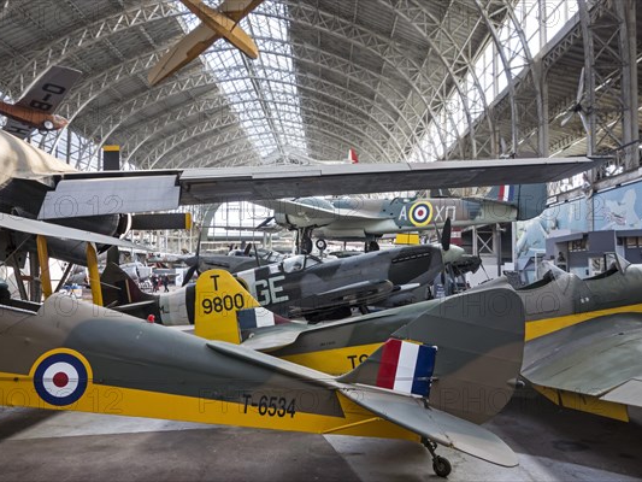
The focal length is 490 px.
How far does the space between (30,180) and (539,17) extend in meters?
17.4

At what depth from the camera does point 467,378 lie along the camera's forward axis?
346 cm

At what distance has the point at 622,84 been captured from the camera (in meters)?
13.2

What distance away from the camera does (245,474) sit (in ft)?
11.7

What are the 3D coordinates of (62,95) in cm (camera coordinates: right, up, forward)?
(-608, 341, 1148)

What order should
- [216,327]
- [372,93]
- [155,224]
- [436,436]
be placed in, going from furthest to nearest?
[372,93] > [155,224] > [216,327] > [436,436]

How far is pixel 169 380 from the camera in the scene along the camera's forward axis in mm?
3263

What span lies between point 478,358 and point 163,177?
3.97m

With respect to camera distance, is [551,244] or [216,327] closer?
[216,327]

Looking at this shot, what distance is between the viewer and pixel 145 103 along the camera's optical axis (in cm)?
3343

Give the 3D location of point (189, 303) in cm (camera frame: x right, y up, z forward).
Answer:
(-231, -109, 863)

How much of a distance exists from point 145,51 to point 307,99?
603 inches

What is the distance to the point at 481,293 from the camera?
3.44 m

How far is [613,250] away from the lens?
28.4 ft

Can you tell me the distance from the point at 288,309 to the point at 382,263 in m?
2.06

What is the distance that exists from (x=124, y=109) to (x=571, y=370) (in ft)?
113

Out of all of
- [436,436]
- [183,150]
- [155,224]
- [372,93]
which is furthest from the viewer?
[183,150]

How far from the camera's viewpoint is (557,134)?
27019mm

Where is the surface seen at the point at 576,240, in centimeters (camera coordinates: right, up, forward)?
(561, 1, 1084)

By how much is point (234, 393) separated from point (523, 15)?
19.4m

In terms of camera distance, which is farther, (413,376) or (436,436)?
(413,376)

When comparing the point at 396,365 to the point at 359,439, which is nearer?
the point at 396,365

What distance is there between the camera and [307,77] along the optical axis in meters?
34.9
